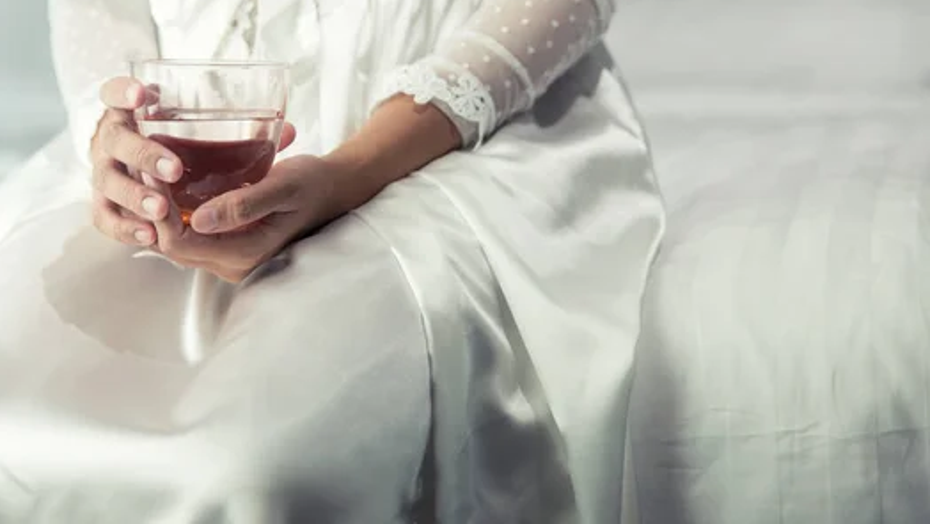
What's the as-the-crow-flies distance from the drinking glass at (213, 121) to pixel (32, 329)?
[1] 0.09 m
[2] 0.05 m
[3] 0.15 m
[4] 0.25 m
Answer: 3
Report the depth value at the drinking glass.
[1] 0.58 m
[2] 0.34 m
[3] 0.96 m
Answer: 3
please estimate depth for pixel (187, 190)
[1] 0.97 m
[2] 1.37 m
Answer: 1
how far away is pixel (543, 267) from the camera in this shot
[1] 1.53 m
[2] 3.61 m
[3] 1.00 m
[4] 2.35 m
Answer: 3
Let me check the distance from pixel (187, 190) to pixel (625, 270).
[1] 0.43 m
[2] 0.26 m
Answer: 2
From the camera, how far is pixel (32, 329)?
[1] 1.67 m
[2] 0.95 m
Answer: 2
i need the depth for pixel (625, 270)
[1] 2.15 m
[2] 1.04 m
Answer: 2
